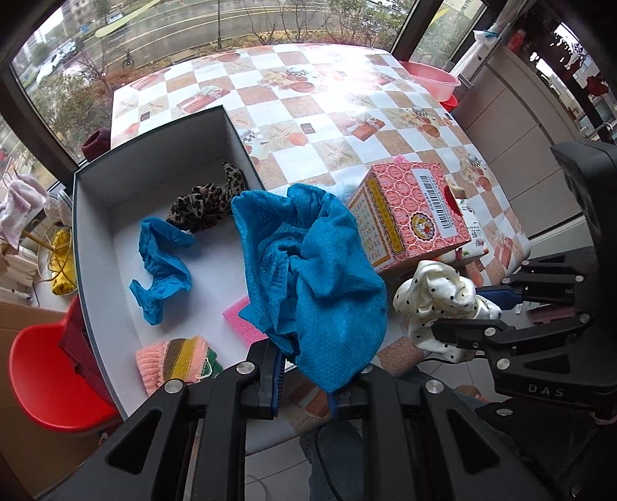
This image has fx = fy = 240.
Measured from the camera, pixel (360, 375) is 0.075 m away.
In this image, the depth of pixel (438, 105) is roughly 0.464 m.
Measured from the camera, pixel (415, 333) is 0.152 m away.
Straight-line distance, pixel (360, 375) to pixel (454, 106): 1.650 m.
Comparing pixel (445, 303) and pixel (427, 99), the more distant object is pixel (427, 99).
